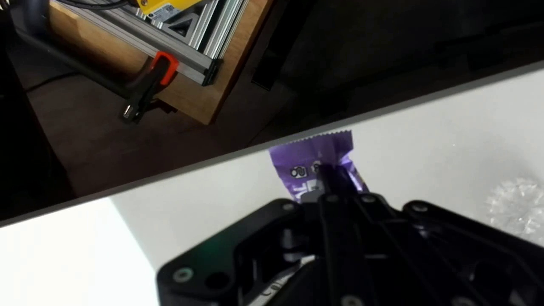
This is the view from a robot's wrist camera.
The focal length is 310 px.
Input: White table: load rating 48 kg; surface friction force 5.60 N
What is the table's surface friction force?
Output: The table's surface friction force is 5.60 N.
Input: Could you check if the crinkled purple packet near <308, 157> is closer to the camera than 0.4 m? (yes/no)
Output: Yes
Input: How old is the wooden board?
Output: Can't tell from the photo
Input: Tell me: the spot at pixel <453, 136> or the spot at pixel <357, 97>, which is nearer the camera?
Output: The spot at pixel <453, 136>
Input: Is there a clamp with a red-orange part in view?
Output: Yes, one is near the top left.
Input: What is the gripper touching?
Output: A purple packet
